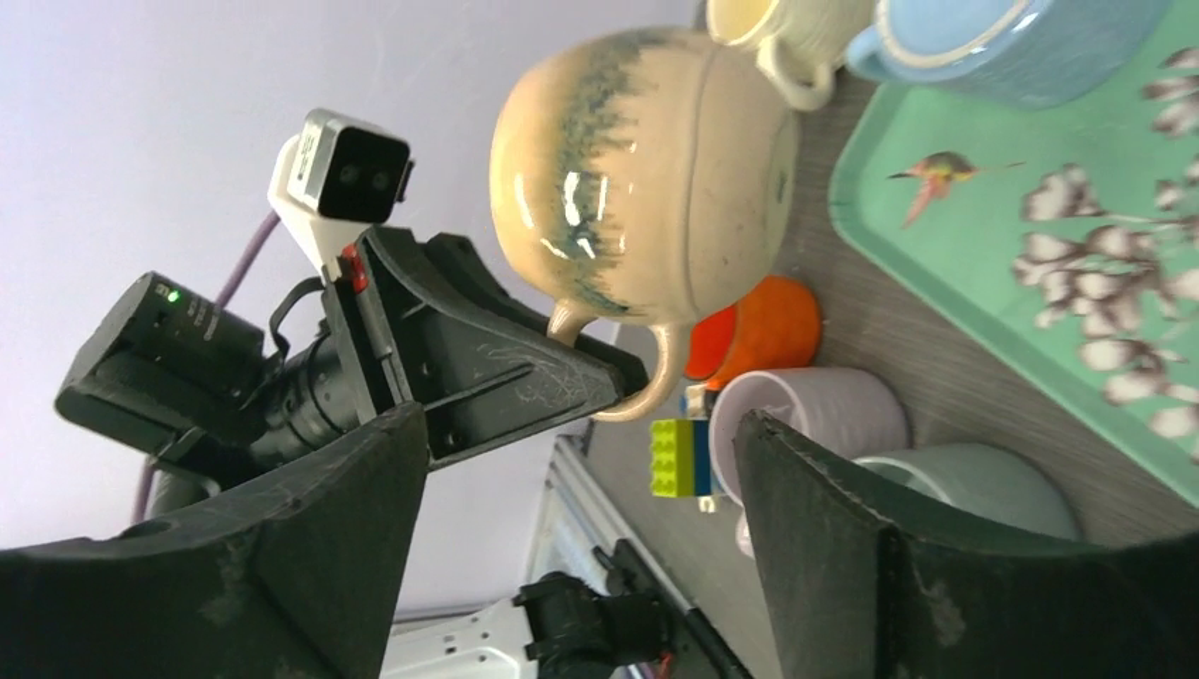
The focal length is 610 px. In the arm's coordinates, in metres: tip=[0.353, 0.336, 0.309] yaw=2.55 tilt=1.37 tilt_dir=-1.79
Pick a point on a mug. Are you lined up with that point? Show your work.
Mug: pixel (636, 170)
Going straight down, the gripper lands at: (1126, 466)
Gap right in the picture ≈ 0.001 m
Gap up in the picture ≈ 0.074 m
Picture right, in the arm's axes = (cos(yaw), sin(yaw)) = (cos(2.55), sin(2.55)) = (-0.830, 0.558)
Picture up, in the arm's axes = (-sin(yaw), cos(yaw)) = (-0.558, -0.830)
Move = gap right × picture right + gap up × picture up = 0.001 × (-0.830, 0.558) + 0.074 × (-0.558, -0.830) = (-0.042, -0.061) m
Goal = tip + move = (0.353, 0.336) + (-0.042, -0.061) = (0.311, 0.275) m
Distance to move = √((-0.042)² + (-0.061)²) = 0.074 m
Lined up (within 0.02 m)? 0.074 ≥ 0.02, so no
